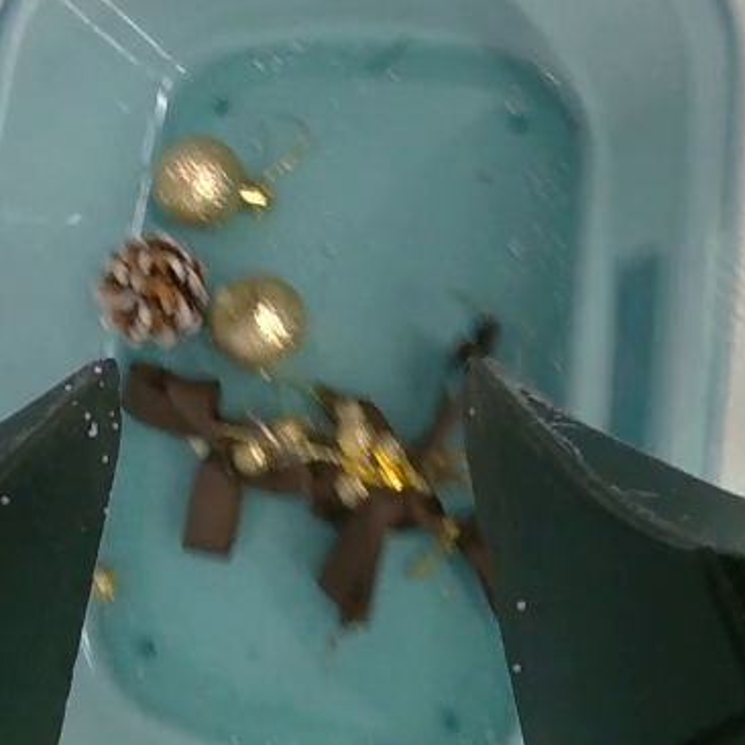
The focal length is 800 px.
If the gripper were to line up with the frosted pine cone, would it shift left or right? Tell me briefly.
Hmm, left.
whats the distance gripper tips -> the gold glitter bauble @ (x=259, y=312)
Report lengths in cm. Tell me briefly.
15.5 centimetres from the fingertips.
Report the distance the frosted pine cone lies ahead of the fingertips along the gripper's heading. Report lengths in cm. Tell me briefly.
Close to 11.4 centimetres.
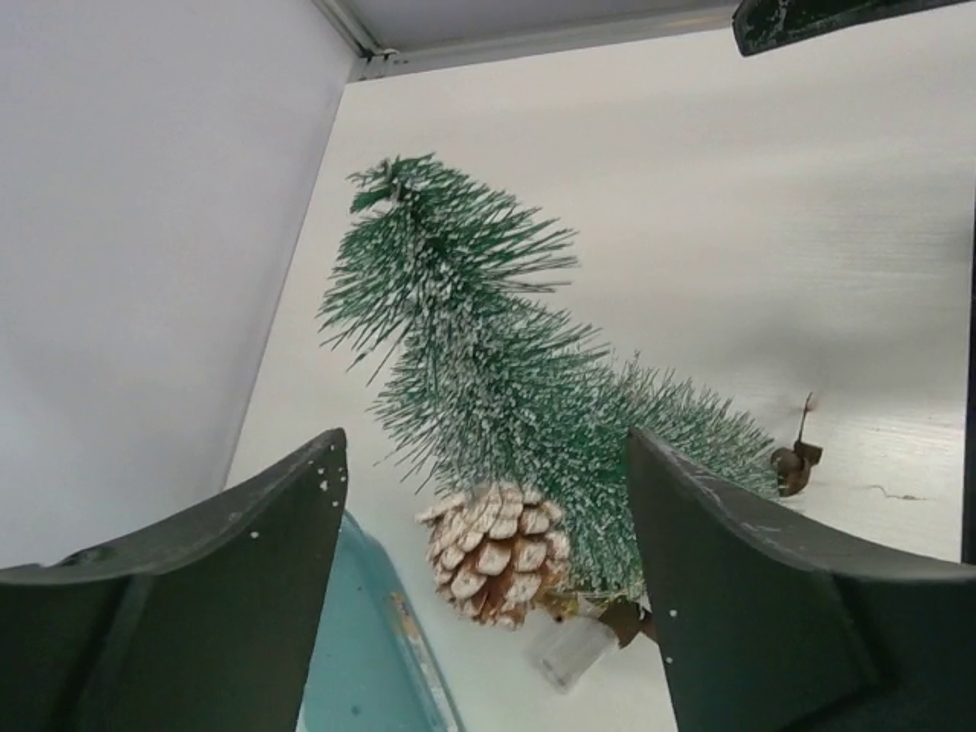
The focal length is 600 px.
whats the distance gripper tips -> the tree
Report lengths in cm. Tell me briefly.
5.7 centimetres from the fingertips.
